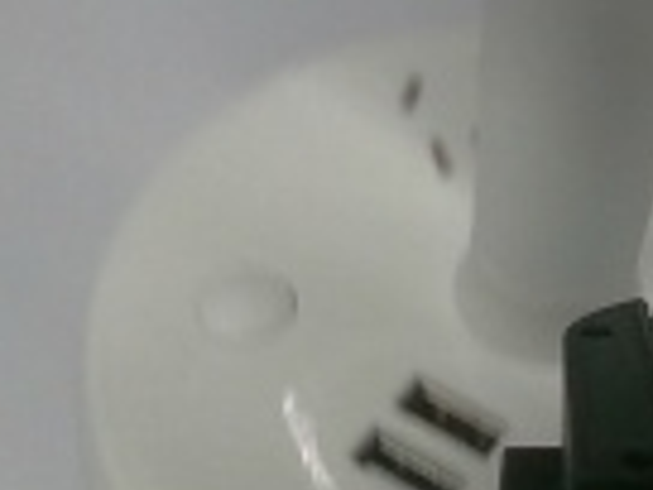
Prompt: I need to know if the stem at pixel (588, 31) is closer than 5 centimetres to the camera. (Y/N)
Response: N

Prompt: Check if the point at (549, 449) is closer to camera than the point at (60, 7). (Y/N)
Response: Y

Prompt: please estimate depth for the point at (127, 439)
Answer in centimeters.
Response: 12.3 centimetres

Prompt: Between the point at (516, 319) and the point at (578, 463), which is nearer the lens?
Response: the point at (578, 463)

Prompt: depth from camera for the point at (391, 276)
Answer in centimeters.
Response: 13.6 centimetres

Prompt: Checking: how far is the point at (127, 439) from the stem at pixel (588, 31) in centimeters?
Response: 6.9 centimetres

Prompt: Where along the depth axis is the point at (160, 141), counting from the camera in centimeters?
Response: 20.0 centimetres

